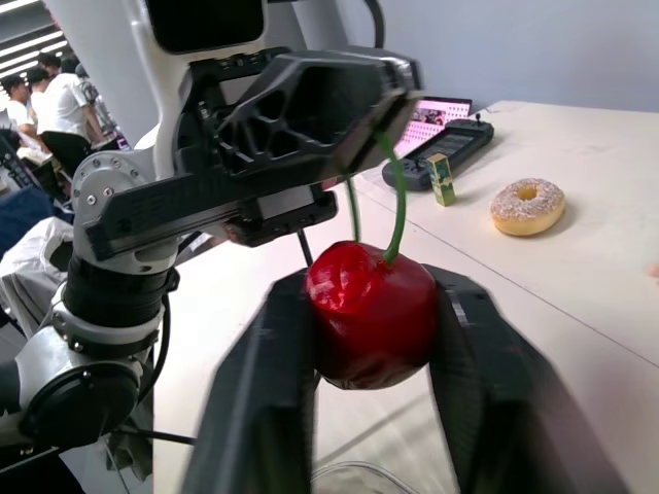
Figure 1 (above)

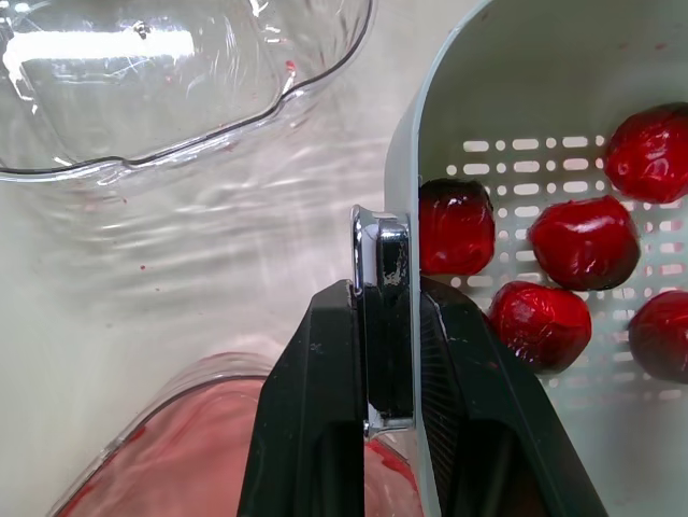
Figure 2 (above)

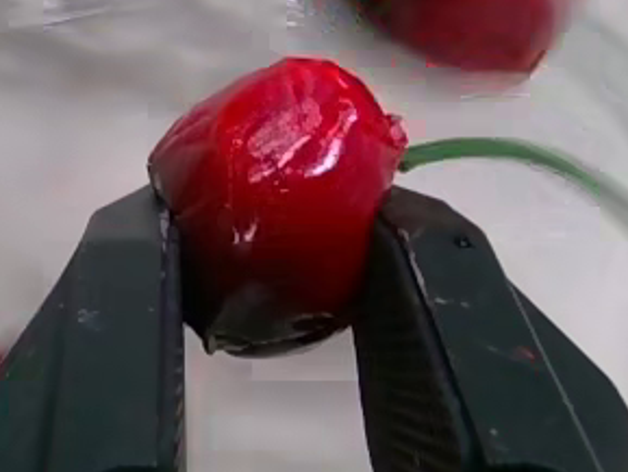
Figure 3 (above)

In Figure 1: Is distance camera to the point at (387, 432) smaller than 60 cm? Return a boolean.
true
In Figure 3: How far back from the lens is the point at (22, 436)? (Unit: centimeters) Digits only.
6.0
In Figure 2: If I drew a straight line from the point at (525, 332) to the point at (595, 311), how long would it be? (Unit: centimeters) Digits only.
3.7
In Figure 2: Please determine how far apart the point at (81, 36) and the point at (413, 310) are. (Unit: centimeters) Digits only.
19.2
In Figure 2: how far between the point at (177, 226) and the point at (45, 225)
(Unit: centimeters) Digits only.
5.1
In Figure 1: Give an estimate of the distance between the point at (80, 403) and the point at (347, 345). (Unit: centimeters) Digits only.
24.5
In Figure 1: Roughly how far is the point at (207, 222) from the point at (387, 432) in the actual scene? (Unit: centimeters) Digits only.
25.9
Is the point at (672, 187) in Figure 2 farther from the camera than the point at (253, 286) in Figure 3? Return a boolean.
true
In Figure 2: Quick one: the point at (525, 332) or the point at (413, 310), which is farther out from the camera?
point at (525, 332)
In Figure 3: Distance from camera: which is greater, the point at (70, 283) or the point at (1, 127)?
point at (1, 127)
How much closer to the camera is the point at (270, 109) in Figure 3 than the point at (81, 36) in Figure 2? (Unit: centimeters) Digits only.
9.6
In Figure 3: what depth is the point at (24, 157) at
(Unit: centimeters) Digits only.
14.8
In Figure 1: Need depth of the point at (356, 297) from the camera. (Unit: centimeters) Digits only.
7.5
